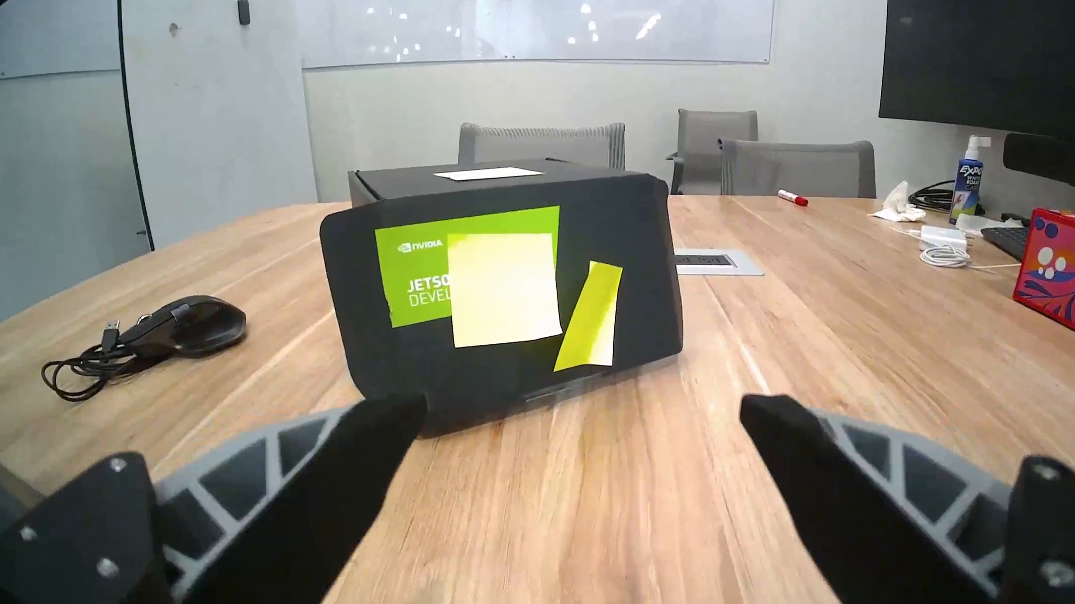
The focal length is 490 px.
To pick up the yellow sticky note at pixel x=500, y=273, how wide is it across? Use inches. 2.9 inches
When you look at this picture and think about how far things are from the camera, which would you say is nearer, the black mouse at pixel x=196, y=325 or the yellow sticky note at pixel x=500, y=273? the yellow sticky note
